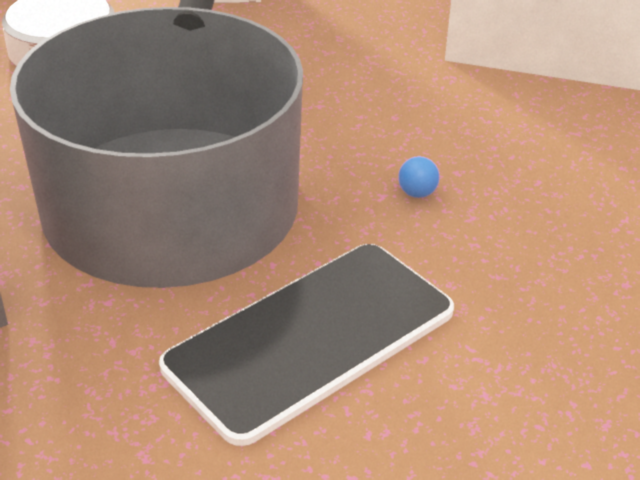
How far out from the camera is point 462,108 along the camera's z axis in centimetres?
75.7

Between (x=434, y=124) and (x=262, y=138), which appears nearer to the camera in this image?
(x=262, y=138)

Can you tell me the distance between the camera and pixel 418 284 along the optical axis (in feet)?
1.950

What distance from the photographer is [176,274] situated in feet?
1.952

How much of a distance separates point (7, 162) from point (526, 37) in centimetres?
39.2

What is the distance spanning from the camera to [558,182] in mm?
688

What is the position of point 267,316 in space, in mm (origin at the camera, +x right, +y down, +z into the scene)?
(-29, 43, 572)

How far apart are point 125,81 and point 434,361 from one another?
11.43 inches

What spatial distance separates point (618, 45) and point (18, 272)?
1.511ft

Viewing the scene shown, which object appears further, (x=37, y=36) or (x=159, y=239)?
(x=37, y=36)

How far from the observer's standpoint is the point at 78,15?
0.784 metres

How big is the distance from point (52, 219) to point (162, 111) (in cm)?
14.4

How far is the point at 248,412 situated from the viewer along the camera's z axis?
1.698 ft

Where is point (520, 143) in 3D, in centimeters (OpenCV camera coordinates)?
(14.1, -6.8, 72.3)

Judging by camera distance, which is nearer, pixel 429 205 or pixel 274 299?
pixel 274 299

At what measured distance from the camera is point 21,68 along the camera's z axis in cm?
60.6

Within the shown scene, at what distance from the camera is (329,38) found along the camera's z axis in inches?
32.89
